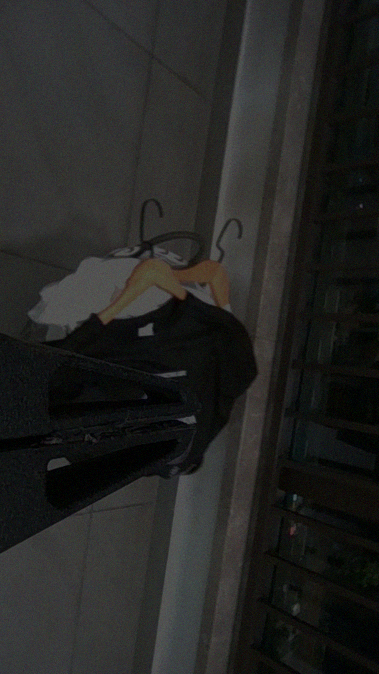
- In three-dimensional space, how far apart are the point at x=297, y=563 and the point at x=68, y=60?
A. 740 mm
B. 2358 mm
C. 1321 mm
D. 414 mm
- C. 1321 mm
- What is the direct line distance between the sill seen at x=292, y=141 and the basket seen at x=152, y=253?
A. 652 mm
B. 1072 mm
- A. 652 mm
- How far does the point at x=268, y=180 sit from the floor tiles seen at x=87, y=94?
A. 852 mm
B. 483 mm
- B. 483 mm
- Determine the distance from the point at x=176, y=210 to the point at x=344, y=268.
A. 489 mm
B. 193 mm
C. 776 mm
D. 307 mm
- A. 489 mm
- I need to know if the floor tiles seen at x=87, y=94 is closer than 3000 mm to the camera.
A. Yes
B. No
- A. Yes
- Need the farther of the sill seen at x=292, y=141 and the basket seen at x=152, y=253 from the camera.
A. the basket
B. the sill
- B. the sill
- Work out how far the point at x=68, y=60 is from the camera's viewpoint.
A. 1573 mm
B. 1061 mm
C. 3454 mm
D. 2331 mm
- B. 1061 mm
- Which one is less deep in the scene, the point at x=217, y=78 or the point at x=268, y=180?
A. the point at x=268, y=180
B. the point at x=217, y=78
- A. the point at x=268, y=180
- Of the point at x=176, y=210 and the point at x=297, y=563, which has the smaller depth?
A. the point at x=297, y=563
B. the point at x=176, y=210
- A. the point at x=297, y=563
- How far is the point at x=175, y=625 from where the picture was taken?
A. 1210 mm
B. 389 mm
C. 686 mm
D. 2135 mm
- A. 1210 mm
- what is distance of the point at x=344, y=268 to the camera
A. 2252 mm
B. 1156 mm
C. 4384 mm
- B. 1156 mm
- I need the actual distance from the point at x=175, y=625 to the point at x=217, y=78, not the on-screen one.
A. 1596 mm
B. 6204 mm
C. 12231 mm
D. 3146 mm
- A. 1596 mm
